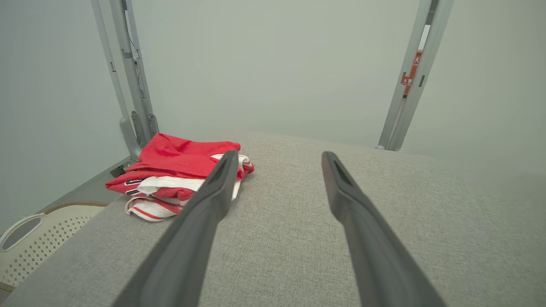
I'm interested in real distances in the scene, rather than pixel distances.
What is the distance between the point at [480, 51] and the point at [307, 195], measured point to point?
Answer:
Around 679 millimeters, point to point.
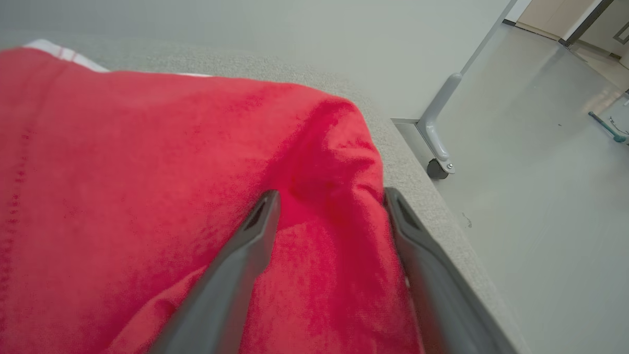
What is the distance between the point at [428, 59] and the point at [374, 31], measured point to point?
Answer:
Around 175 millimeters, point to point.
